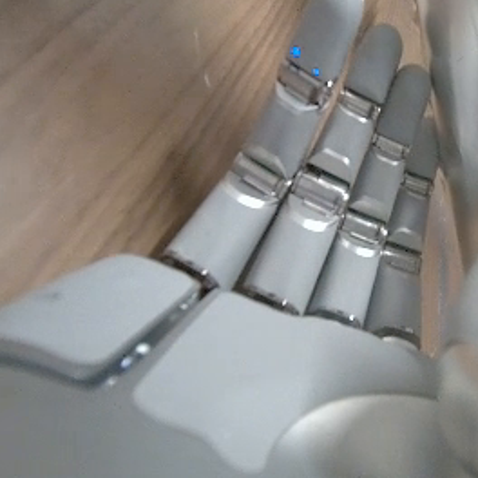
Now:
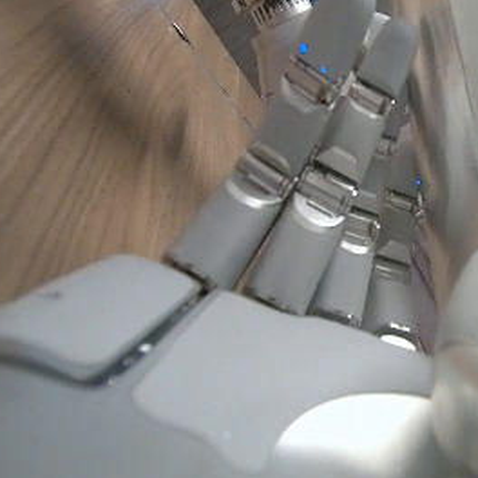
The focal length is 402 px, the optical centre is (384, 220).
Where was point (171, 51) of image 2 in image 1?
out of view
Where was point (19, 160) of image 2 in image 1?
[272, 63]
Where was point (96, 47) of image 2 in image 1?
out of view
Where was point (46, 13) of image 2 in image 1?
out of view
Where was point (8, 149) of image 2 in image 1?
[266, 52]
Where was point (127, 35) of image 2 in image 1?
out of view
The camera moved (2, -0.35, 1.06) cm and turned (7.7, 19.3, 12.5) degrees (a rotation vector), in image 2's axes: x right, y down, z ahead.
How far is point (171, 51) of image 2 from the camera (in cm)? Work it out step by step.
Same point in image 1: out of view, so can't triangulate
Estimated depth ≈ 44.0 cm
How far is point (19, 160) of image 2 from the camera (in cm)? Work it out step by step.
Same point in image 1: (272, 63)
Lens distortion: small, but non-square pixels can throw off triangulation
Estimated depth ≈ 17.3 cm
